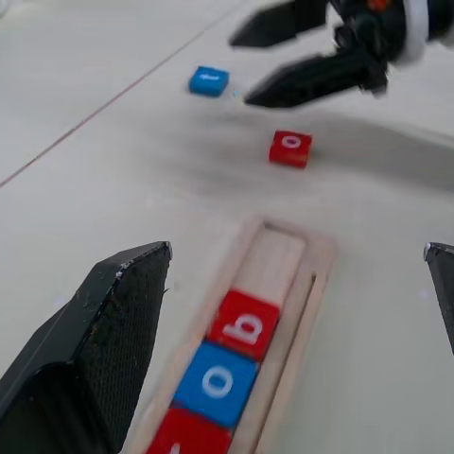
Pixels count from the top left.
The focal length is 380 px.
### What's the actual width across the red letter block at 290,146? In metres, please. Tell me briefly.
0.028 meters or so.

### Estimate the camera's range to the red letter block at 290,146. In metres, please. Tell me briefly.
I'd estimate 0.283 meters.

